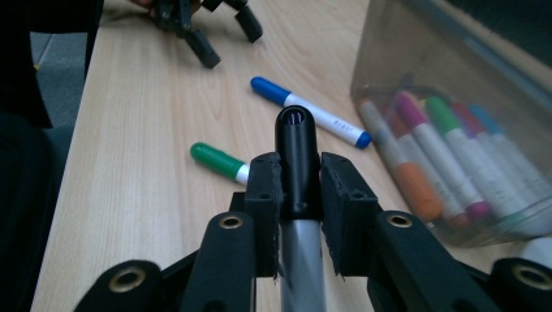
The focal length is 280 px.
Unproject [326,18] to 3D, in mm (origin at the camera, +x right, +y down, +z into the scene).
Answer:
(79, -214, 438)

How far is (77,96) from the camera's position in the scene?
46.79 inches

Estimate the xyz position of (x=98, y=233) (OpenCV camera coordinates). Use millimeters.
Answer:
(-120, 52, 190)

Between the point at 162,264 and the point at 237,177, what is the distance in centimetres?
7.8

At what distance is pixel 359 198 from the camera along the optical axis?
0.077 m

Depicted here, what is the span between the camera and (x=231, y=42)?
0.367 meters

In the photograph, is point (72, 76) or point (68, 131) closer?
point (68, 131)

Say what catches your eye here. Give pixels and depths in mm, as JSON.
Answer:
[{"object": "black marker", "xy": [297, 139], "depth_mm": 116}]

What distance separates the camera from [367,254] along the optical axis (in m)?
0.076

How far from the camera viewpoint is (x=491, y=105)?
0.149 meters

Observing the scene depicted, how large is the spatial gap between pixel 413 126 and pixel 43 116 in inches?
20.54

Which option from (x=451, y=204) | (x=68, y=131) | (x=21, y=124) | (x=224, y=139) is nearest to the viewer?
(x=451, y=204)

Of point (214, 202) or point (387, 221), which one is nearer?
point (387, 221)

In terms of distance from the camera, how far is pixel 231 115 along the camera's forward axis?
0.277 metres

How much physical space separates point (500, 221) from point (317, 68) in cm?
24.4

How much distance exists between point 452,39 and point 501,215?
10.7 cm

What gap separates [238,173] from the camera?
0.217m

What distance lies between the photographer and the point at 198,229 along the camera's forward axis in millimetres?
198
